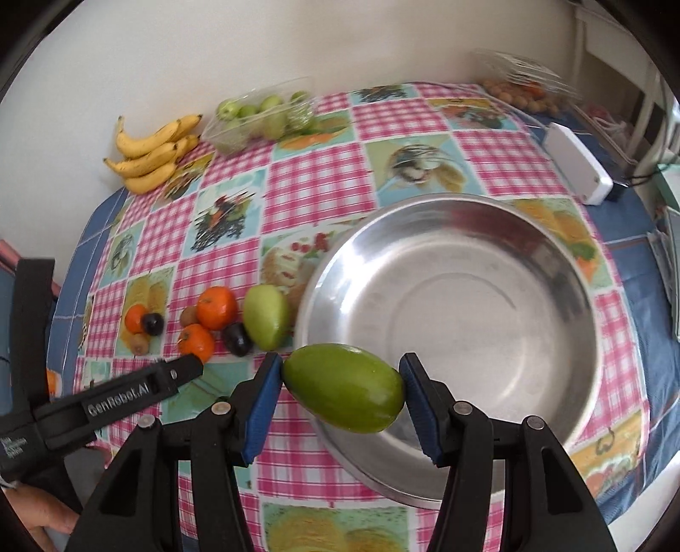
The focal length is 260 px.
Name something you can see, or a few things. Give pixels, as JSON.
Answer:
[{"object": "pale wall", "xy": [340, 43]}, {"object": "dark cable", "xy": [640, 182]}, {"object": "blue cloth", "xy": [629, 272]}, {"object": "white box", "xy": [578, 170]}]

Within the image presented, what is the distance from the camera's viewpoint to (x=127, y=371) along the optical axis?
0.236 metres

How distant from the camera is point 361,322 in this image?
0.200 meters

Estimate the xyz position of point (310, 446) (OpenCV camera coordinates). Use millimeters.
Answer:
(-22, 116, 170)

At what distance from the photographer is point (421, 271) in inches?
8.15

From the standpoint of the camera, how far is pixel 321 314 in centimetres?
18.8

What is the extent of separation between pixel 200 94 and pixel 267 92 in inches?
5.66

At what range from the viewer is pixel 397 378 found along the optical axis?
10.4cm

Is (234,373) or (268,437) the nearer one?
(268,437)

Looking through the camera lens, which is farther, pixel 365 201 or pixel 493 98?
pixel 493 98

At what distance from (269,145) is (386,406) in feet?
1.255

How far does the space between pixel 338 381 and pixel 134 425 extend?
11.18 inches

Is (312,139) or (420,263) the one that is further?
(312,139)

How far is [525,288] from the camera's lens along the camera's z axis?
179 mm

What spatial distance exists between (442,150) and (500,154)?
78mm

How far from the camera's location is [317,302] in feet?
0.609

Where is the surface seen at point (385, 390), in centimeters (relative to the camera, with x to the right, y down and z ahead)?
(1.9, 4.0, 9.9)

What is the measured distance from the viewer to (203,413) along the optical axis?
70mm
